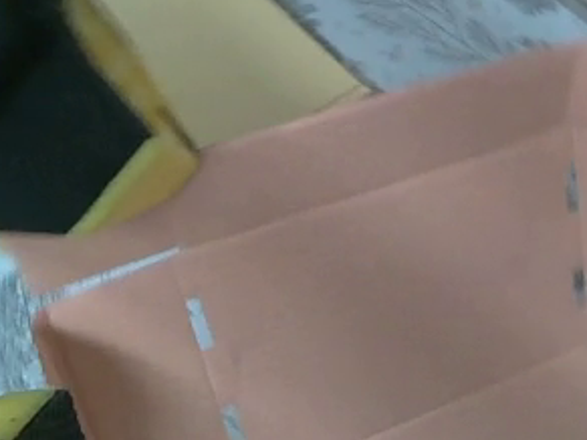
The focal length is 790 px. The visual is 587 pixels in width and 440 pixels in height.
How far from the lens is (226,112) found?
40.2 cm

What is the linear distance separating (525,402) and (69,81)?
9.02 inches

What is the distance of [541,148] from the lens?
0.906ft

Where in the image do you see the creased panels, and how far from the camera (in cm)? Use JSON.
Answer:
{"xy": [418, 307], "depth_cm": 28.5}

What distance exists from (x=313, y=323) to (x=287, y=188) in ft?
0.169

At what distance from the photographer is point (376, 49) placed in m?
0.494

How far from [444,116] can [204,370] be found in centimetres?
11.4

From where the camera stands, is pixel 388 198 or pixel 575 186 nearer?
pixel 388 198

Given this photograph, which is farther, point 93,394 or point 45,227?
point 93,394

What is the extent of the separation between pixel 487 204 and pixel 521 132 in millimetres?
29

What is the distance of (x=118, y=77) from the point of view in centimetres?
19.7

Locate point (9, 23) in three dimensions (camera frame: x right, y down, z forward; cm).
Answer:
(-5.9, -4.1, 16.7)

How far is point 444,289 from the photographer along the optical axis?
285 millimetres

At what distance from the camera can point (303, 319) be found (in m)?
0.272

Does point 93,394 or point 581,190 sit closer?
point 93,394

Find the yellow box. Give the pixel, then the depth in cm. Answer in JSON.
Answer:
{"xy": [216, 45], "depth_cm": 42.3}

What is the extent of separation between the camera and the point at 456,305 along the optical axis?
290 millimetres

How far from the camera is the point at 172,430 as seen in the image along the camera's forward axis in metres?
0.272

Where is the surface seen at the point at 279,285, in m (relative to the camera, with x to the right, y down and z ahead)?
(-0.004, 0.021, 0.264)
